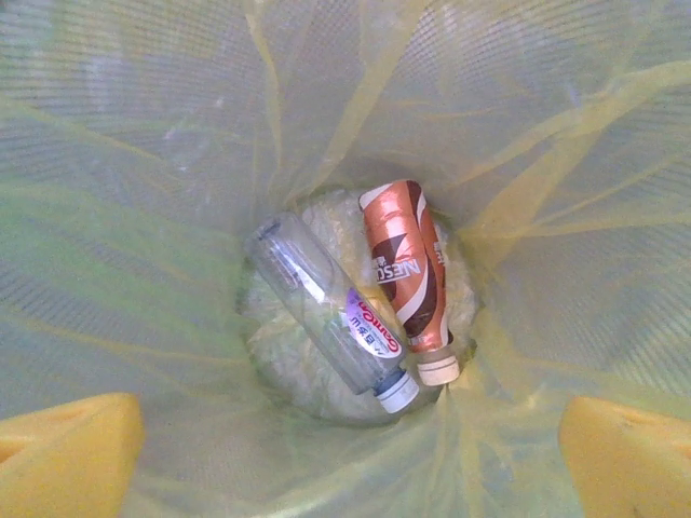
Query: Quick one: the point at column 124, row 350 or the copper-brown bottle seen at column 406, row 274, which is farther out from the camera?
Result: copper-brown bottle seen at column 406, row 274
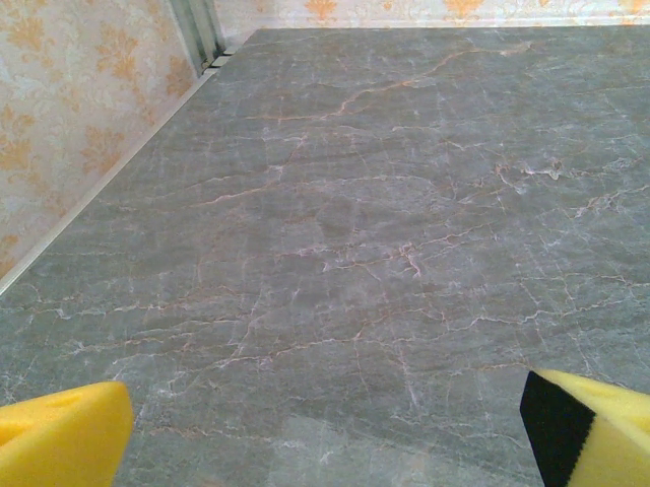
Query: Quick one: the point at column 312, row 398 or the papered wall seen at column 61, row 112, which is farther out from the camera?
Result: papered wall seen at column 61, row 112
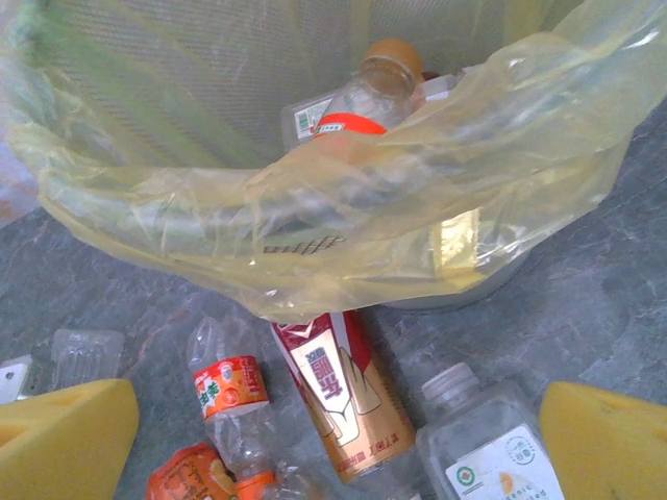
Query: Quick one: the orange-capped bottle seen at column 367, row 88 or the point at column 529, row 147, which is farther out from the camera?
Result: orange-capped bottle seen at column 367, row 88
